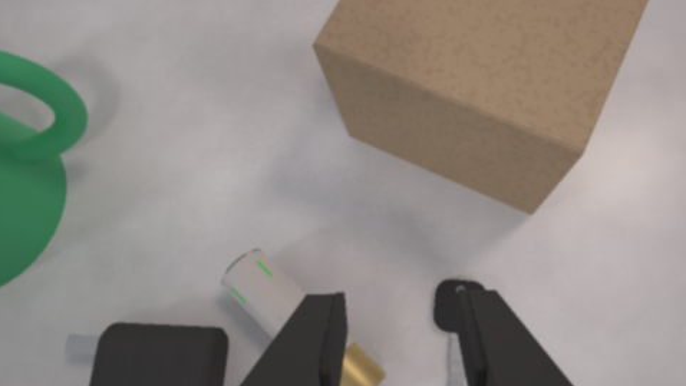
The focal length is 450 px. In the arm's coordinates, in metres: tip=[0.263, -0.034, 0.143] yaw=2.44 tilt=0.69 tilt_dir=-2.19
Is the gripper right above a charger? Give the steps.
Charger: at (149, 382)
Spot straight below the gripper: (412, 318)
Gap right in the picture ≈ -0.088 m
Gap up in the picture ≈ -0.020 m
Picture right, in the arm's axes = (cos(yaw), sin(yaw)) = (cos(2.44), sin(2.44)) = (-0.764, 0.645)
Picture up, in the arm's axes = (-sin(yaw), cos(yaw)) = (-0.645, -0.764)
Move = gap right × picture right + gap up × picture up = -0.088 × (-0.764, 0.645) + (-0.020) × (-0.645, -0.764) = (0.080, -0.041) m
New position = tip + move = (0.263, -0.034) + (0.080, -0.041) = (0.343, -0.075) m
Distance to move = √(0.080² + (-0.041)²) = 0.090 m
Lined up (within 0.02 m)? 0.090 ≥ 0.02, so no
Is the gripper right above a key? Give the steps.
Key: at (448, 326)
Spot straight below the gripper: (412, 318)
Gap right in the picture ≈ 0.012 m
Gap up in the picture ≈ -0.004 m
Picture right, in the arm's axes = (cos(yaw), sin(yaw)) = (cos(2.44), sin(2.44)) = (-0.764, 0.645)
Picture up, in the arm's axes = (-sin(yaw), cos(yaw)) = (-0.645, -0.764)
Move = gap right × picture right + gap up × picture up = 0.012 × (-0.764, 0.645) + (-0.004) × (-0.645, -0.764) = (-0.007, 0.011) m
New position = tip + move = (0.263, -0.034) + (-0.007, 0.011) = (0.256, -0.023) m
Distance to move = √((-0.007)² + 0.011²) = 0.013 m
Lined up (within 0.02 m)? 0.013 < 0.02, so yes
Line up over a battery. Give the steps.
Battery: at (274, 309)
Spot straight below the gripper: (412, 318)
Gap right in the picture ≈ -0.046 m
Gap up in the picture ≈ 0.003 m
Picture right, in the arm's axes = (cos(yaw), sin(yaw)) = (cos(2.44), sin(2.44)) = (-0.764, 0.645)
Picture up, in the arm's axes = (-sin(yaw), cos(yaw)) = (-0.645, -0.764)
Move = gap right × picture right + gap up × picture up = -0.046 × (-0.764, 0.645) + 0.003 × (-0.645, -0.764) = (0.033, -0.032) m
New position = tip + move = (0.263, -0.034) + (0.033, -0.032) = (0.296, -0.066) m
Distance to move = √(0.033² + (-0.032)²) = 0.046 m
Lined up to begin with (within 0.02 m)? 0.046 ≥ 0.02, so no
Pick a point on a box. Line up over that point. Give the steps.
Box: at (482, 42)
Spot straight below the gripper: (412, 318)
Gap right in the picture ≈ 0.023 m
Gap up in the picture ≈ 0.070 m
Picture right, in the arm's axes = (cos(yaw), sin(yaw)) = (cos(2.44), sin(2.44)) = (-0.764, 0.645)
Picture up, in the arm's axes = (-sin(yaw), cos(yaw)) = (-0.645, -0.764)
Move = gap right × picture right + gap up × picture up = 0.023 × (-0.764, 0.645) + 0.070 × (-0.645, -0.764) = (-0.063, -0.039) m
New position = tip + move = (0.263, -0.034) + (-0.063, -0.039) = (0.200, -0.073) m
Distance to move = √((-0.063)² + (-0.039)²) = 0.074 m
Lined up to begin with (within 0.02 m)? 0.074 ≥ 0.02, so no
